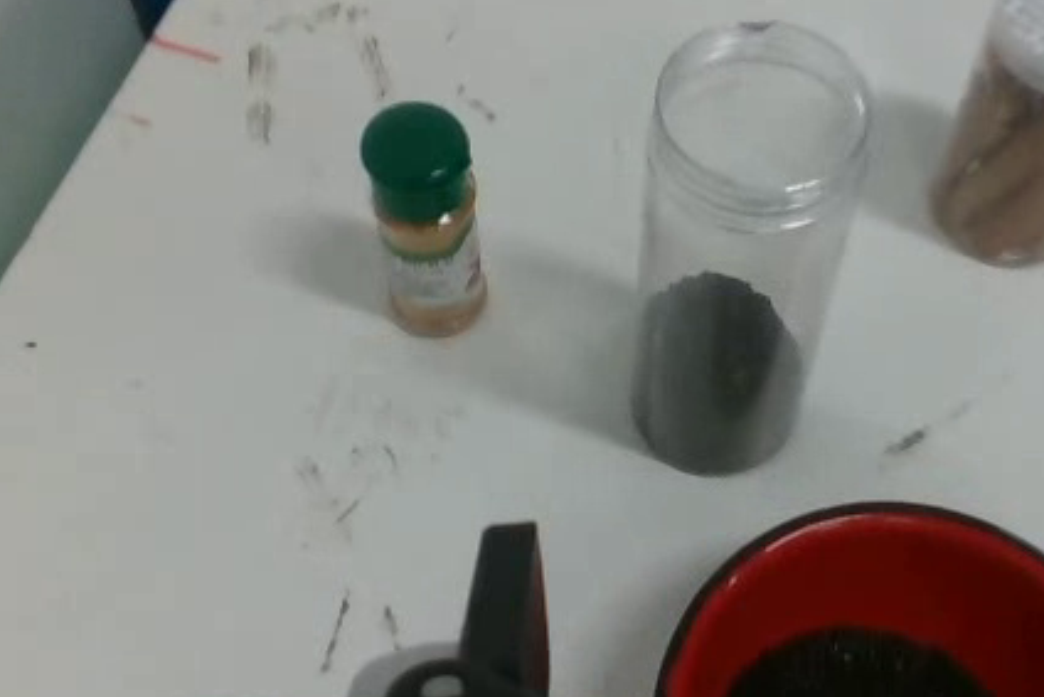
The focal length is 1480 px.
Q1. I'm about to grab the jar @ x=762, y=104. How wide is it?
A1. About 5.9 centimetres.

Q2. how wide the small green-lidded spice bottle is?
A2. About 3.3 centimetres.

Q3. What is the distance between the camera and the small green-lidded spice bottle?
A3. About 50.1 centimetres.

